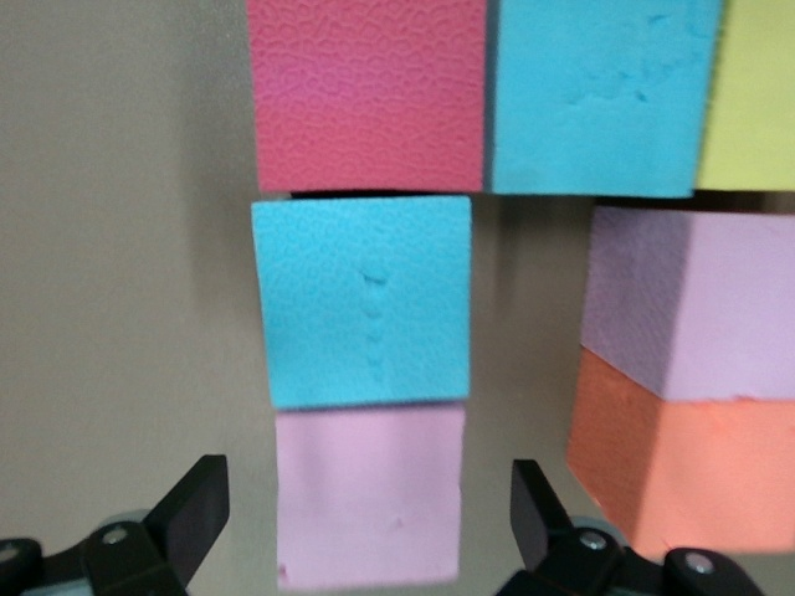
The red block near (x=369, y=93) vs. the light blue block near (x=362, y=302) — which is nearer the gripper? Answer: the light blue block
